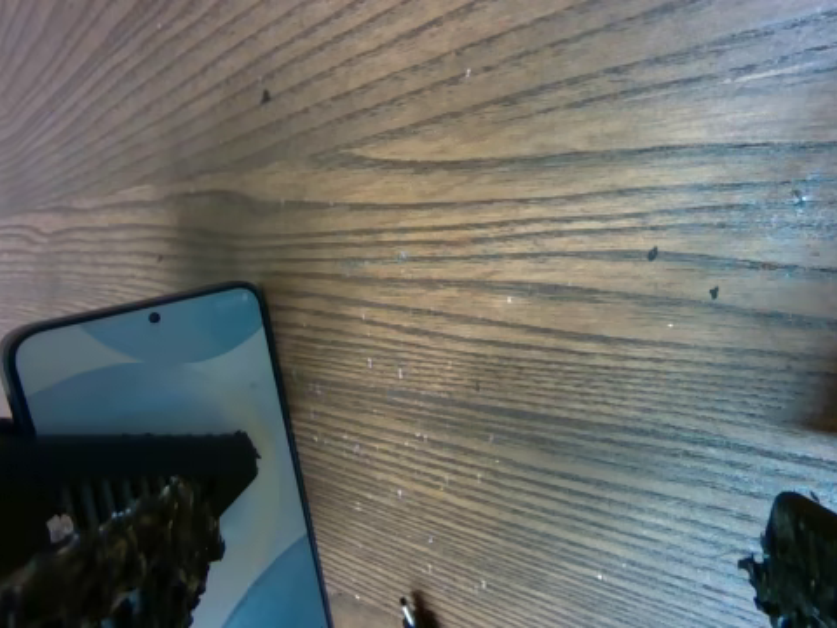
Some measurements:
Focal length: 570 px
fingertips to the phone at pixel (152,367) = 13.1 cm.
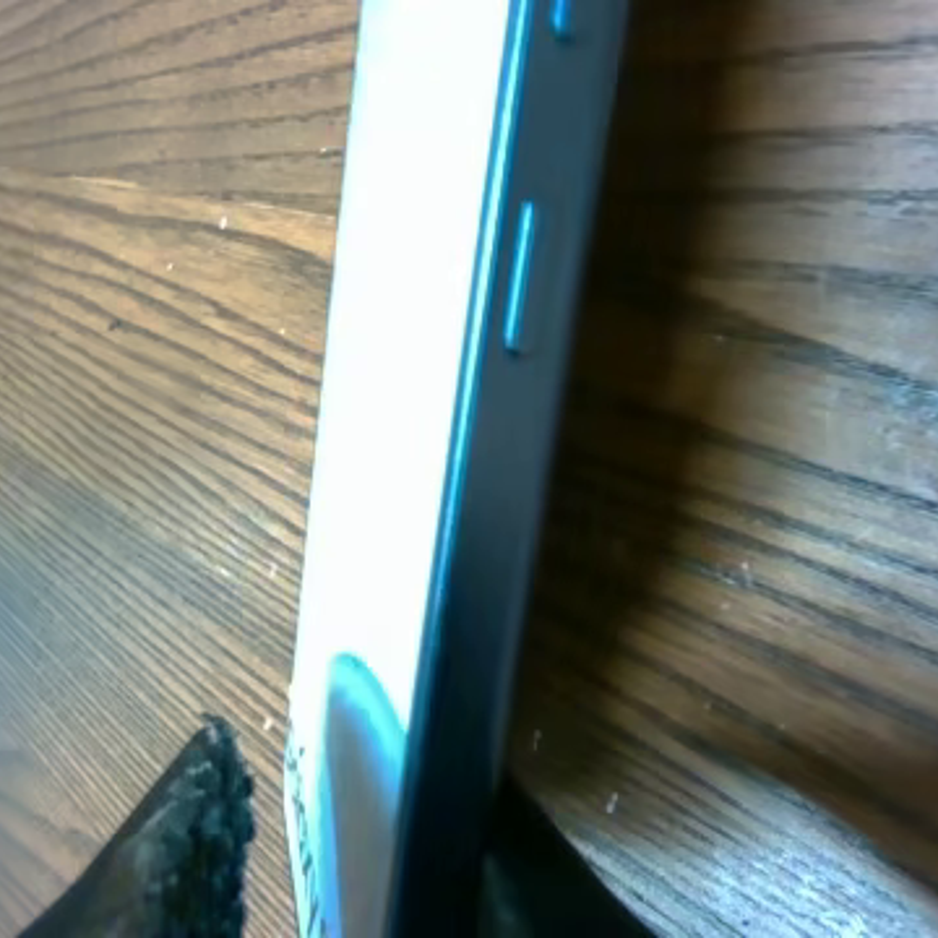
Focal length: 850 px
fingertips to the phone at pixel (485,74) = 7.3 cm.
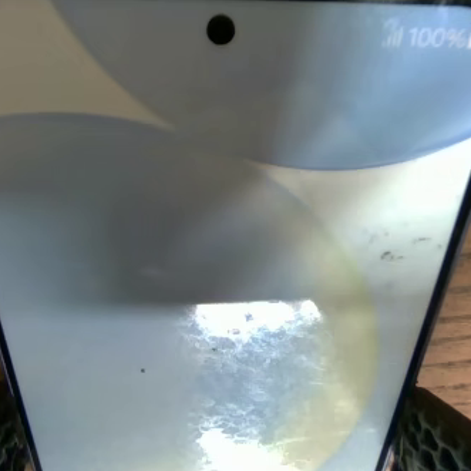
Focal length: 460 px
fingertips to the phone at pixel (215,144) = 5.8 cm.
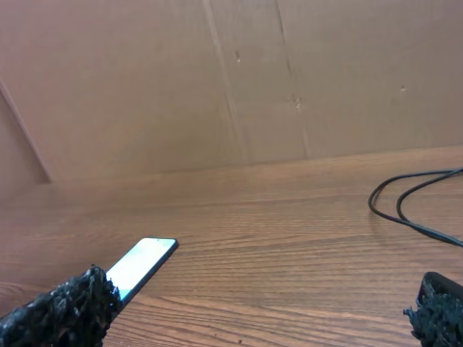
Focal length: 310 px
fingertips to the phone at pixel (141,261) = 41.1 cm.
